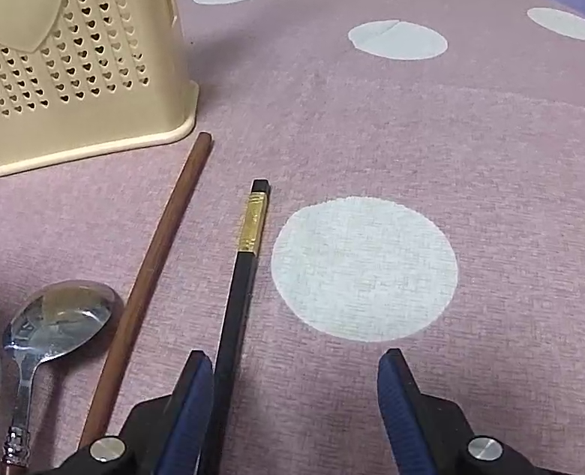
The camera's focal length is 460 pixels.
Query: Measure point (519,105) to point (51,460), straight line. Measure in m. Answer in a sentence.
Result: The 3D distance between point (519,105) and point (51,460) comes to 0.281 meters.
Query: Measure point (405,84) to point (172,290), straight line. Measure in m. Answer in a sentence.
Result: The 3D distance between point (405,84) and point (172,290) comes to 0.178 meters.
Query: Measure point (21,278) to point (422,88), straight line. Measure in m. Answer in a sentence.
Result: The 3D distance between point (21,278) and point (422,88) comes to 0.232 meters.
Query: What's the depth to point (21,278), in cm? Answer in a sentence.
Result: The z-distance from the camera to point (21,278) is 17.9 centimeters.
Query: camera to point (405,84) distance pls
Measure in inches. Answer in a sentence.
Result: Point (405,84) appears at a camera distance of 10.0 inches.
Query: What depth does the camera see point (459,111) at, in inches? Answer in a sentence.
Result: The z-distance from the camera to point (459,111) is 9.2 inches.
